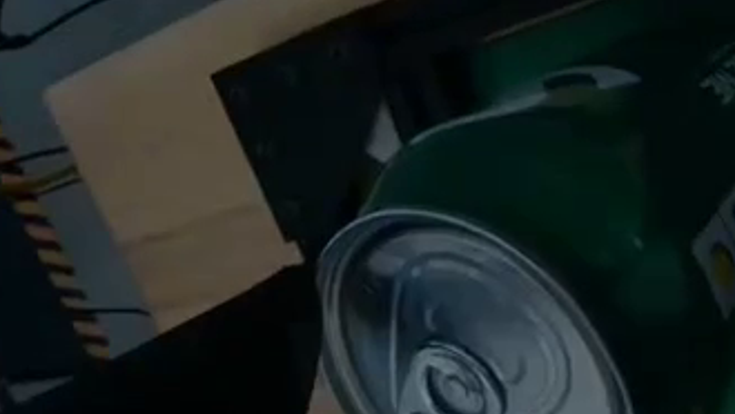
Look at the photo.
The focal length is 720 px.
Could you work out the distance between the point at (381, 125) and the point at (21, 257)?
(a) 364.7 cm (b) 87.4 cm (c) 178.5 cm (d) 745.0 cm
c

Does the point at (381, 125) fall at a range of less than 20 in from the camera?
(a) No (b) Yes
b

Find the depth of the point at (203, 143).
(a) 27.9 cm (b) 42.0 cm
a

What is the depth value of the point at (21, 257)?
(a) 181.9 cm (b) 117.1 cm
a

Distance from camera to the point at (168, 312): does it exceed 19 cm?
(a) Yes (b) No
a

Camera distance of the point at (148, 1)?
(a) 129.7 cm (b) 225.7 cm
a

